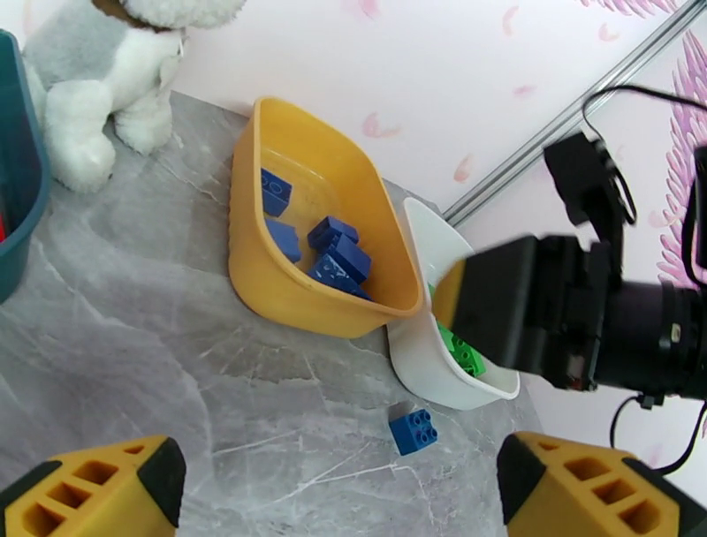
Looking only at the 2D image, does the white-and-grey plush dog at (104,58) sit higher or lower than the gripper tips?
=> higher
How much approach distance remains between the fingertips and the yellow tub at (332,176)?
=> approximately 38.2 cm
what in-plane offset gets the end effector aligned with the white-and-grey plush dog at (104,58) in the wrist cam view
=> 14.6 cm left; 13.0 cm up
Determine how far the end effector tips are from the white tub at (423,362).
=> approximately 22.5 cm
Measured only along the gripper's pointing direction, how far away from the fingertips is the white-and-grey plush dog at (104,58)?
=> approximately 14.1 cm
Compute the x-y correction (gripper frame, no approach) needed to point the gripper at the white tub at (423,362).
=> 6.6 cm right; 12.0 cm down
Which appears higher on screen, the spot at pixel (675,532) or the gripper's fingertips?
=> the gripper's fingertips
